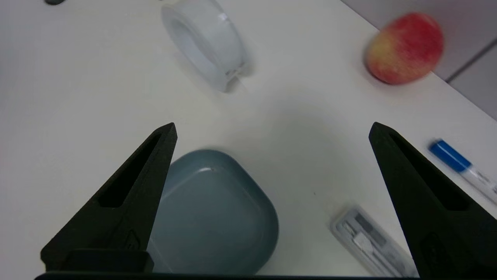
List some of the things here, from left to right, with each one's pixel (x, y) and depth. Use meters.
1. small black object: [120, 216], 0.070 m
2. white tape roll: [201, 30], 0.230 m
3. gray plastic tray: [212, 217], 0.262 m
4. gray plastic tray: [357, 231], 0.249 m
5. red apple: [410, 47], 0.275 m
6. small black object: [447, 234], 0.068 m
7. blue marker: [449, 156], 0.275 m

